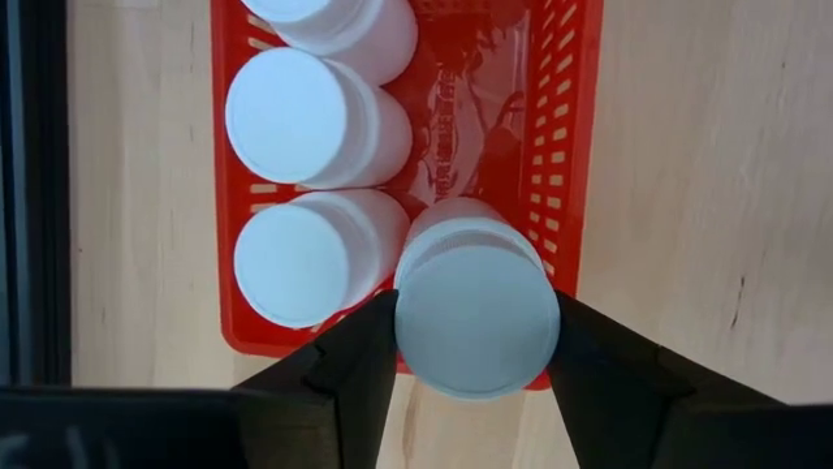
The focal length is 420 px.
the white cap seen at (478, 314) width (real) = 3.4 centimeters
